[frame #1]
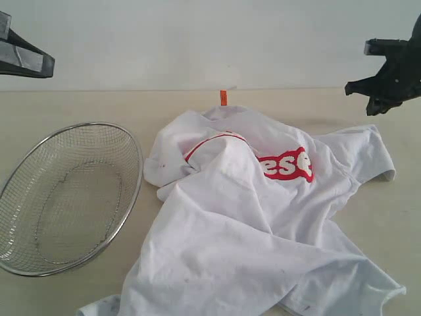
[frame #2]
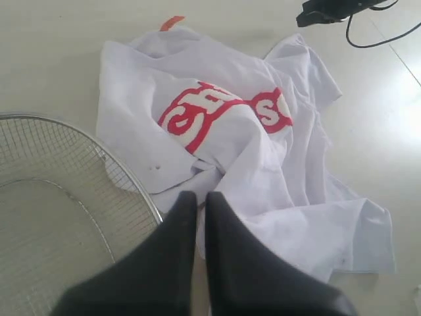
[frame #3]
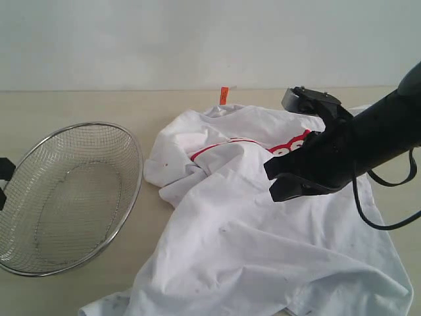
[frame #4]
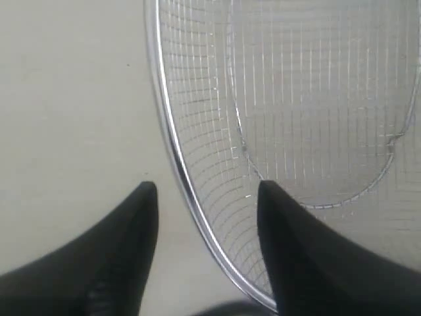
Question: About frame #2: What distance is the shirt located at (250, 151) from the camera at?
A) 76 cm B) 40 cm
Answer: B

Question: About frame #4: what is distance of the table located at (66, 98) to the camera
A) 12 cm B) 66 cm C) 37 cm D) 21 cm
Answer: D

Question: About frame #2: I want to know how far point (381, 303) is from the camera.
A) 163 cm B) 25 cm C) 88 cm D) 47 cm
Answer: D

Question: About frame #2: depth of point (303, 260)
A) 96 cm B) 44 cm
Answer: B

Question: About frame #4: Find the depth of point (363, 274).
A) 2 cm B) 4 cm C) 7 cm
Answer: C

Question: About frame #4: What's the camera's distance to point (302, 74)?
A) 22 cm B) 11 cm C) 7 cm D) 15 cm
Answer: A

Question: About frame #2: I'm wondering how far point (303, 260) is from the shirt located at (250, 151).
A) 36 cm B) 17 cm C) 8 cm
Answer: B

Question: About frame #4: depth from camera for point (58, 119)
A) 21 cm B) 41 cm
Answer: A

